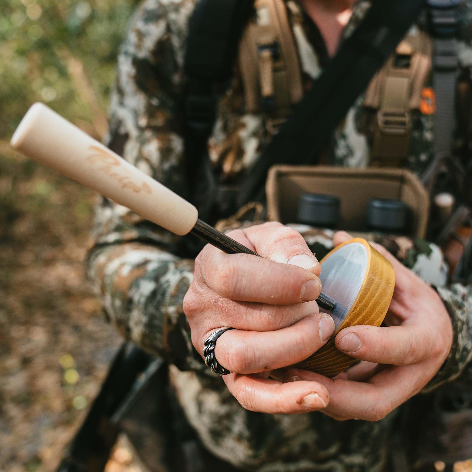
the silver ring observed depth = 34 cm
distance camera to the dark striker shaft = 33 cm
the point at (217,39) distance to camera = 50 cm
closer to camera (the point at (280,316) vs the point at (273,66)) = The point at (280,316)
